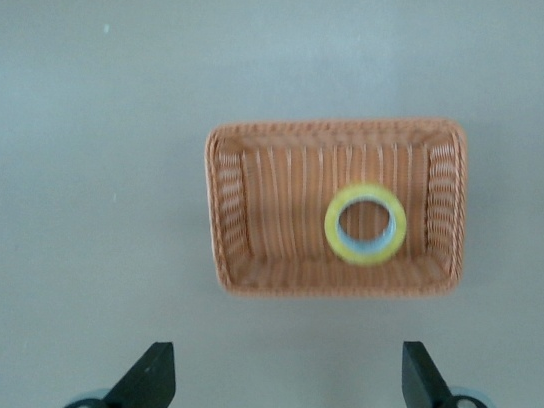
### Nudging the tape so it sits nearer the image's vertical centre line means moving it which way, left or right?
left

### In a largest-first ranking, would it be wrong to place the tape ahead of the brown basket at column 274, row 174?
yes

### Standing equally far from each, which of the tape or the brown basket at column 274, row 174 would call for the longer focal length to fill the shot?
the tape

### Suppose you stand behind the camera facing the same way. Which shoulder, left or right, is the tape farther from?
left

